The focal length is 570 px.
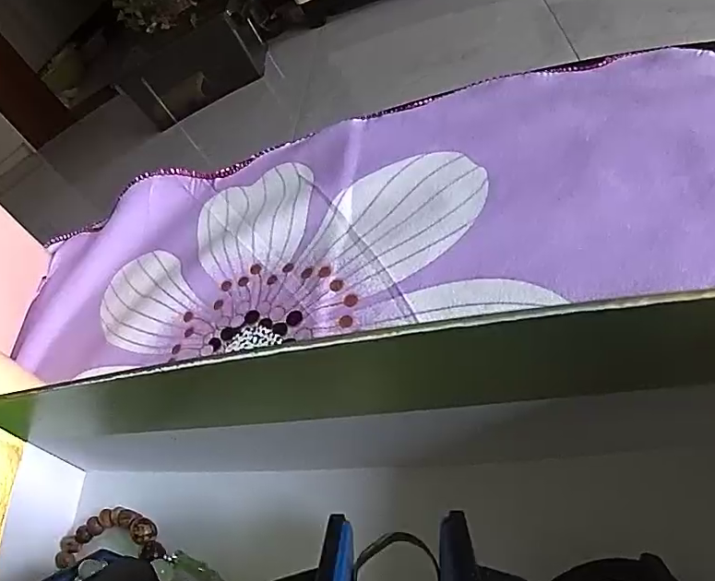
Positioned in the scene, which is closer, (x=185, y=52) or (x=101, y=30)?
(x=185, y=52)

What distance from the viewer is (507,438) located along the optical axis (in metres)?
0.142

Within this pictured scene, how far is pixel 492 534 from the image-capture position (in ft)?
0.476

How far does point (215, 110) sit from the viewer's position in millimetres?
1533

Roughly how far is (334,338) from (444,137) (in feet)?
0.582

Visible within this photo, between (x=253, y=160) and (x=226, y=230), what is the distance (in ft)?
0.182

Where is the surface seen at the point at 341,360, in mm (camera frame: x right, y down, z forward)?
(-3, 15, 122)

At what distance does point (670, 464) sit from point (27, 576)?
246mm

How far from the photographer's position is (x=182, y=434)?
173 millimetres

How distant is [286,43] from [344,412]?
1.674 m

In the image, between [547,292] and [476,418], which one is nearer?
[476,418]

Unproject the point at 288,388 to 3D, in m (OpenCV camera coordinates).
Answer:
(-0.017, 0.024, 0.136)

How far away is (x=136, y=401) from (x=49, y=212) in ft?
6.174

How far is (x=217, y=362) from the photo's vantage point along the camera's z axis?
13.1cm

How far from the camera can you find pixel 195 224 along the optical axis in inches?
12.42

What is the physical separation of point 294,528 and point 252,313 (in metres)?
0.106

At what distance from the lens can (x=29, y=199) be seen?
193.4cm

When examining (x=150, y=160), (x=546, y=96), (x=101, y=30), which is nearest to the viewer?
(x=546, y=96)

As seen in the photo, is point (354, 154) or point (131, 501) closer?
point (131, 501)

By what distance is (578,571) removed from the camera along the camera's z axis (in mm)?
116

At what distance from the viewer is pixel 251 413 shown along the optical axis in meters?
0.152

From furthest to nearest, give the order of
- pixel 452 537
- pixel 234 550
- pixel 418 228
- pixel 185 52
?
pixel 185 52
pixel 418 228
pixel 234 550
pixel 452 537

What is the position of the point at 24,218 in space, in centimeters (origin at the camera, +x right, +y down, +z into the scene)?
(-123.8, -31.6, 185.4)
